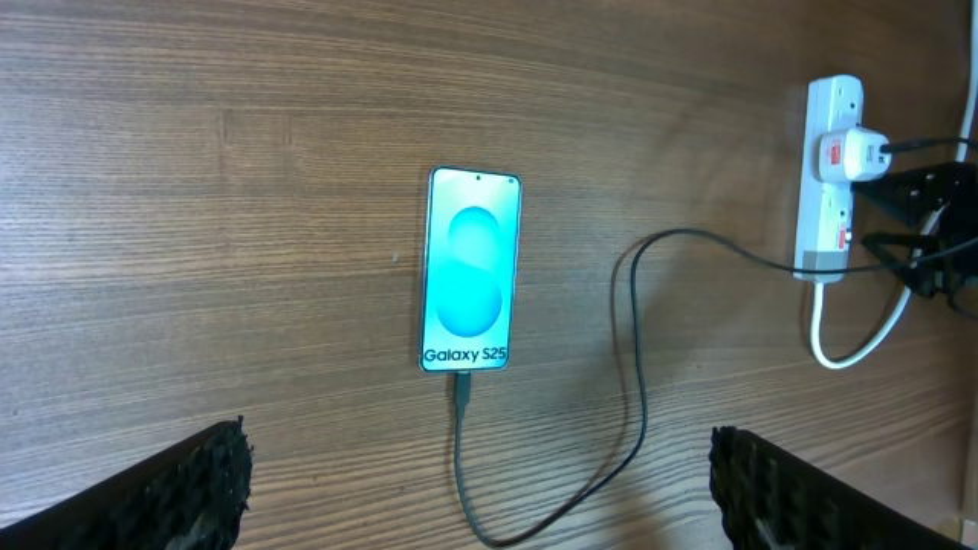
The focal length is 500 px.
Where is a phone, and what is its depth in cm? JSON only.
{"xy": [474, 197], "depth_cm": 35.5}
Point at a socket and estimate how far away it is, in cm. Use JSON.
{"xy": [822, 231], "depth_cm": 49.9}
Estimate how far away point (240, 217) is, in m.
0.303
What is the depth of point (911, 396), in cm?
64.6
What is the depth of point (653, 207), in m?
0.435
